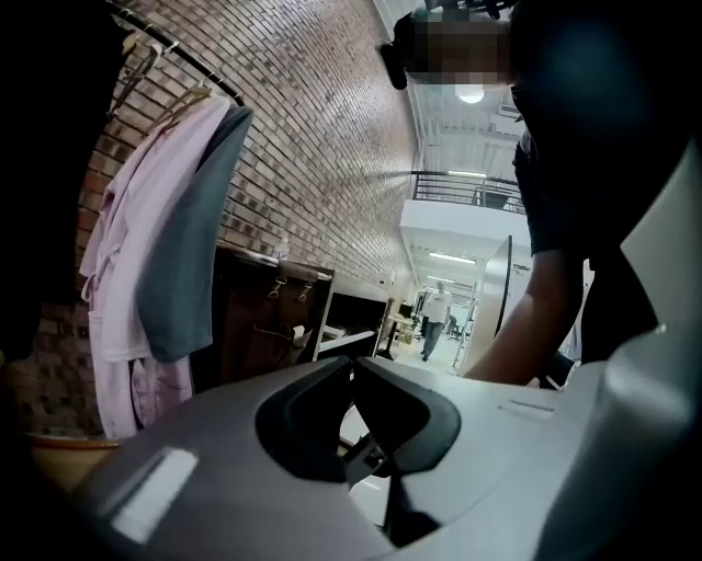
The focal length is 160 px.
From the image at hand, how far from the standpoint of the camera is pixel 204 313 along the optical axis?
241mm

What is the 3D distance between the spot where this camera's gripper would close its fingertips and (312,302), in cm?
47.8

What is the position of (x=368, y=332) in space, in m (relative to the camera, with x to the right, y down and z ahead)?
(0.116, 0.367, 1.105)

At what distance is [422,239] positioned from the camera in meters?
3.381

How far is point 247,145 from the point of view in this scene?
0.557m

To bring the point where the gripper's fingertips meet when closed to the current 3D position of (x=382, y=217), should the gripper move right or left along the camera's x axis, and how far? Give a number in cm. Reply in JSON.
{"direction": "right", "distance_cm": 42.6}

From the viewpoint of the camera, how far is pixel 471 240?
105.35 inches

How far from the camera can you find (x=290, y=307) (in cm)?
47.6

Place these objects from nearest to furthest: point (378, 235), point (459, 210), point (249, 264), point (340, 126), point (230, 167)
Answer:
point (230, 167) < point (249, 264) < point (340, 126) < point (378, 235) < point (459, 210)

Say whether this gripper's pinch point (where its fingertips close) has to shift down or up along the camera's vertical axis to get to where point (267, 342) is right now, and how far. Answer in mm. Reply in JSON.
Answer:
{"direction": "down", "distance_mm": 112}

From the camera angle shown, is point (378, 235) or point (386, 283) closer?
point (378, 235)

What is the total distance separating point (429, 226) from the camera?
2.828m

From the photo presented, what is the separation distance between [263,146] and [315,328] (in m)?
0.887

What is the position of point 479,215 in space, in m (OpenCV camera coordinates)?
(2.342, -1.172, 2.458)

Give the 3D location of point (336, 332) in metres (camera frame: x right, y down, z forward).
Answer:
(-0.076, 0.272, 0.818)

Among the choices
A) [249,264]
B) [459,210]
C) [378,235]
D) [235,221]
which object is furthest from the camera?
[459,210]

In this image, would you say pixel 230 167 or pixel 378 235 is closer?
pixel 230 167

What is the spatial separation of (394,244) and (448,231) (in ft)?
3.361

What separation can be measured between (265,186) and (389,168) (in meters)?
2.037

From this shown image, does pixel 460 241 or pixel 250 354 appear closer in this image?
pixel 250 354

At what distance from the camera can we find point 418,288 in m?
5.338

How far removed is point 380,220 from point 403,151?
162.3 cm

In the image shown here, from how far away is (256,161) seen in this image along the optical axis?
626mm

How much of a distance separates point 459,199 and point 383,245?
209.4 cm

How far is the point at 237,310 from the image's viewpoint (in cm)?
36.4

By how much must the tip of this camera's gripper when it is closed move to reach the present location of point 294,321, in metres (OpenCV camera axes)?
(-0.191, 0.083, 0.399)

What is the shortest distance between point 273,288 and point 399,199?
298.9 centimetres
